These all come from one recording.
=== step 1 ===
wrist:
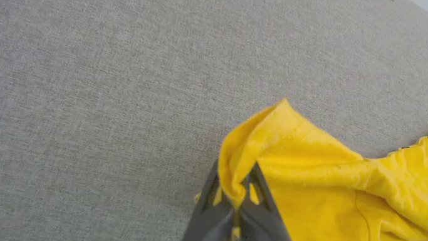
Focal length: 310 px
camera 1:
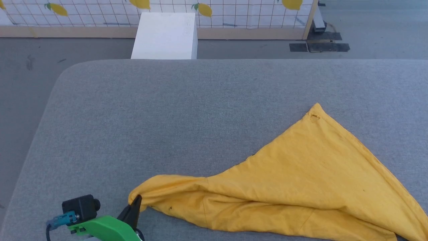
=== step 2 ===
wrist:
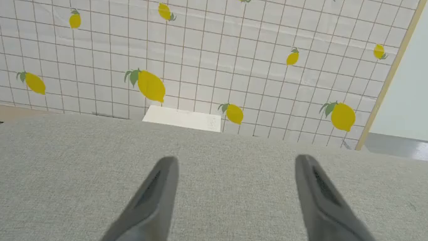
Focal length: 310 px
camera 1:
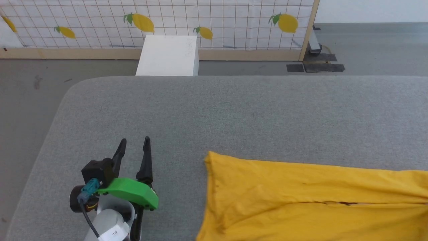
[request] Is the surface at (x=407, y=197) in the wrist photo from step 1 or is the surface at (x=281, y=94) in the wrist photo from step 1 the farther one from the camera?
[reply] Farther: the surface at (x=281, y=94) in the wrist photo from step 1
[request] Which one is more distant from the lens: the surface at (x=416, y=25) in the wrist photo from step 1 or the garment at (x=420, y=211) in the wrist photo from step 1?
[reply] The surface at (x=416, y=25) in the wrist photo from step 1 sits farther back.
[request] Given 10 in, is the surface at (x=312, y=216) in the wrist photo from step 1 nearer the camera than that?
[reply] Yes.
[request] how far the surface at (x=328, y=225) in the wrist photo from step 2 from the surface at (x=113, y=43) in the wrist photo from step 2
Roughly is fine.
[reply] 35 in or so.
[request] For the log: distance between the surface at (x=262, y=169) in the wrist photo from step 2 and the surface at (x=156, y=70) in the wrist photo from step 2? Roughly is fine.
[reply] About 25 in apart.
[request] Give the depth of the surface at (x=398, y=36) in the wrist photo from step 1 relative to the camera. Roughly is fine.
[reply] The depth is 14 in.
